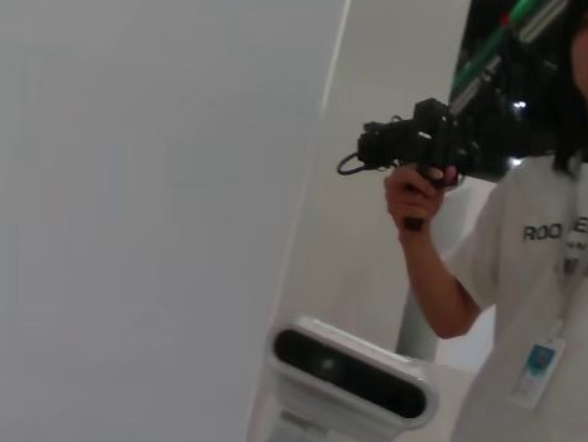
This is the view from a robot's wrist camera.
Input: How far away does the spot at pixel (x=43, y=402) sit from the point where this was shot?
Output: ~31.6 in.
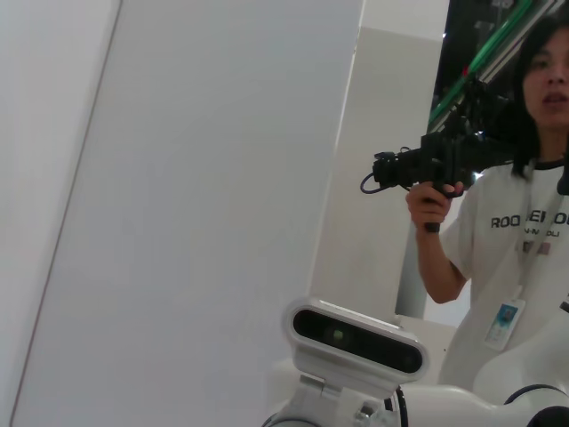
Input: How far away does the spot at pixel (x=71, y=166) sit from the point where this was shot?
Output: ~32.7 in.
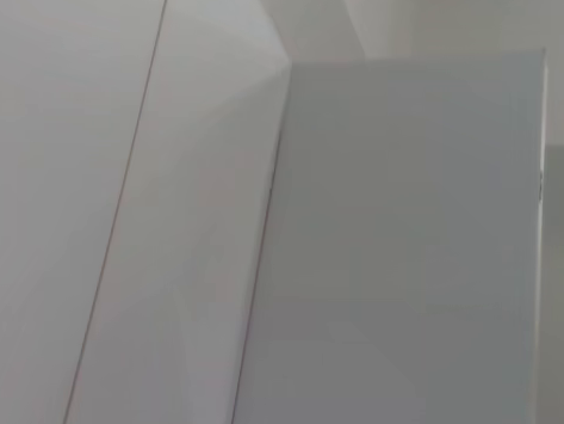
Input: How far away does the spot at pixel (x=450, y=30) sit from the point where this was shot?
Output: ~90.1 in.
